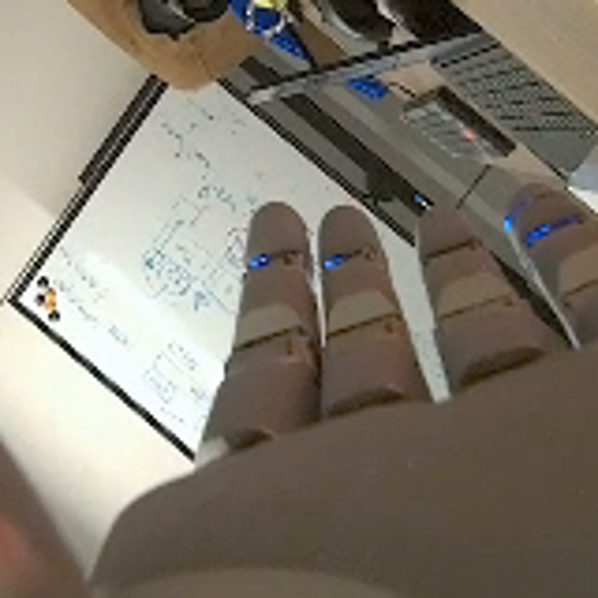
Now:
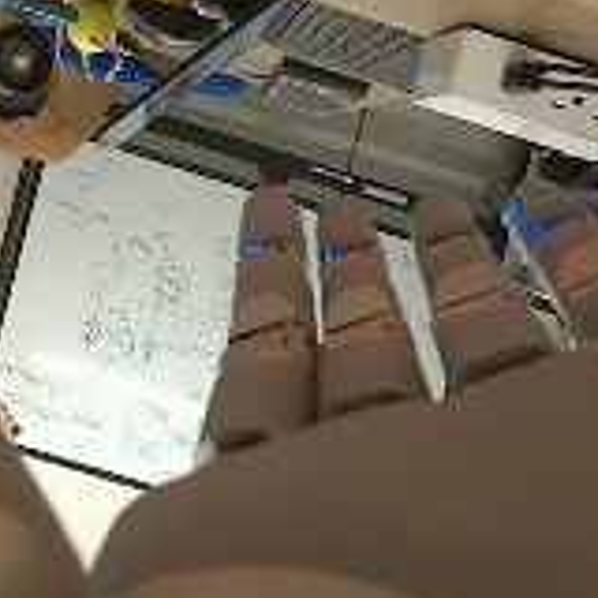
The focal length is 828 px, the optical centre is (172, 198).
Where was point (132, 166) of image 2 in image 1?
[249, 124]
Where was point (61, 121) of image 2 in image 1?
[199, 54]
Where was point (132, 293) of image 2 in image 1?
[203, 240]
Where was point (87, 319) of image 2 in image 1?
[154, 246]
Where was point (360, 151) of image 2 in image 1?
[471, 203]
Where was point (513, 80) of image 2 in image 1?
out of view
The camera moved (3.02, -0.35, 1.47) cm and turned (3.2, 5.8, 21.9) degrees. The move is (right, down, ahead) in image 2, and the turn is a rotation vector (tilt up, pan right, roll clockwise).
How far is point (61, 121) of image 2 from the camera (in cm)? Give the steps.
Same point in image 1: (199, 54)
Lens distortion: small, but non-square pixels can throw off triangulation
Depth: about 200.4 cm
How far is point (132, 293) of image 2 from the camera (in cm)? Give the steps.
Same point in image 1: (203, 240)
Lens distortion: small, but non-square pixels can throw off triangulation
Depth: about 209.2 cm
